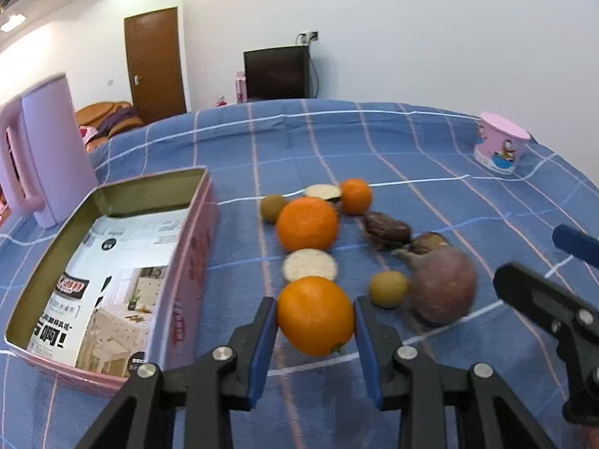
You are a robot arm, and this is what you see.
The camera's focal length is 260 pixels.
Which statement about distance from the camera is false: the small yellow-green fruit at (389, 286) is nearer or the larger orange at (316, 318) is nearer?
the small yellow-green fruit is nearer
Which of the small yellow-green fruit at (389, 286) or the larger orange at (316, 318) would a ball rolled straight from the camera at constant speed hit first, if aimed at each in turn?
the larger orange
